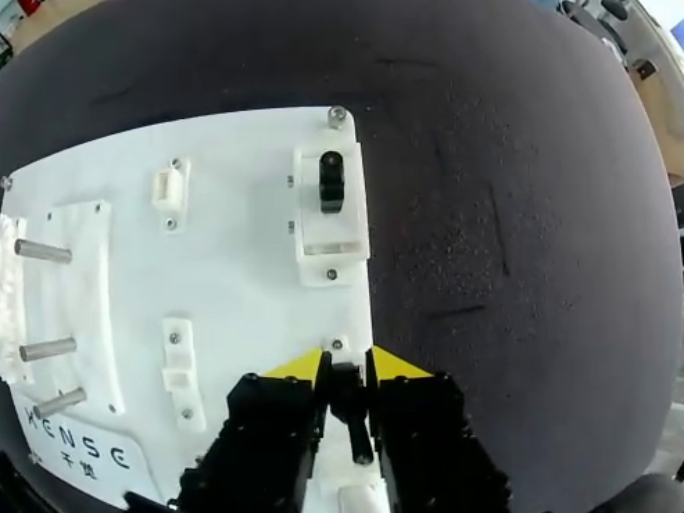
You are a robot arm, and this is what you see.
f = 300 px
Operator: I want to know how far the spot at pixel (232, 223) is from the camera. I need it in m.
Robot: 0.132 meters
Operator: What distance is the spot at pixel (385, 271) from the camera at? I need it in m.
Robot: 0.144 meters
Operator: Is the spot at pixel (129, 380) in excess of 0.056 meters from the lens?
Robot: yep
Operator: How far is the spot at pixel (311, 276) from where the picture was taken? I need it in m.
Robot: 0.131 meters
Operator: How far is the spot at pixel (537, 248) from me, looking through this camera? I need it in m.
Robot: 0.155 meters
